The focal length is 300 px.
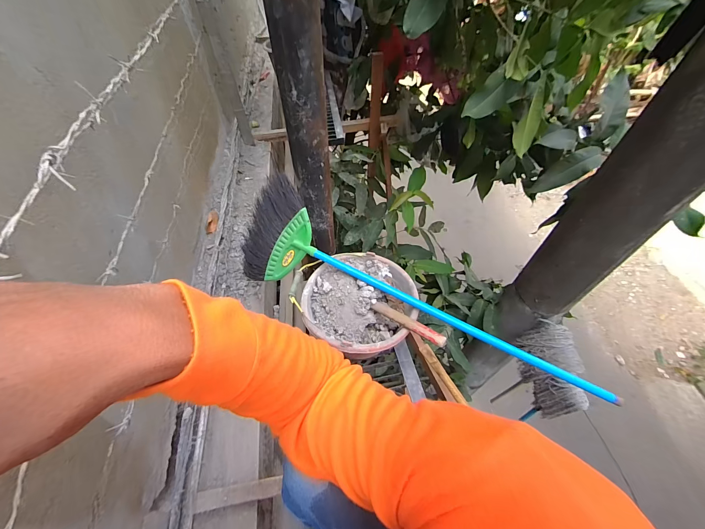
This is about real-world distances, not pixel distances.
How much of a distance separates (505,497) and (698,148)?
97.5 cm

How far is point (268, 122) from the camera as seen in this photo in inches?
69.52

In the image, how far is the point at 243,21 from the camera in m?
1.832

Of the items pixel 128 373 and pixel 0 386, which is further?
pixel 128 373

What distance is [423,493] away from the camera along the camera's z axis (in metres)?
0.194

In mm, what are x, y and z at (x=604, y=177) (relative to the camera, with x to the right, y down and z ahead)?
(741, -255, 874)

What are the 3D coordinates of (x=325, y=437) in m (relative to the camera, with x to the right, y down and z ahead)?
(-0.024, 0.156, 0.268)

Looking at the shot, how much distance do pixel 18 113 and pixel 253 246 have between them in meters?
0.488

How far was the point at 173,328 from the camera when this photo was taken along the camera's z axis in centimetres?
15.9

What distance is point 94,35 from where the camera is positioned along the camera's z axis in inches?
23.85

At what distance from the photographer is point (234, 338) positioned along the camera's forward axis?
7.72 inches

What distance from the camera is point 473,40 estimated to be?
98.0cm

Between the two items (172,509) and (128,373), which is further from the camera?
(172,509)

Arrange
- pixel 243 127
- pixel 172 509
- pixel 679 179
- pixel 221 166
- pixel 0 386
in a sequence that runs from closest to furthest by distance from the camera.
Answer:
1. pixel 0 386
2. pixel 172 509
3. pixel 679 179
4. pixel 221 166
5. pixel 243 127

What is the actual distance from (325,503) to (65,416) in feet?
0.920

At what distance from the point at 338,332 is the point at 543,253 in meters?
0.914

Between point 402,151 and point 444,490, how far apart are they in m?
2.101

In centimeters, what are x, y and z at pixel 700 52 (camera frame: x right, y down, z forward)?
(73.3, -44.6, 62.6)

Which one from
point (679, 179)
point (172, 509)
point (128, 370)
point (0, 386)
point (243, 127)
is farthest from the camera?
point (243, 127)

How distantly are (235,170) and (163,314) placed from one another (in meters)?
1.417

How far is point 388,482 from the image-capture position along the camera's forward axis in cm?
22.1

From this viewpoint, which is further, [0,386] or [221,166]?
[221,166]

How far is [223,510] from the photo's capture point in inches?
28.18
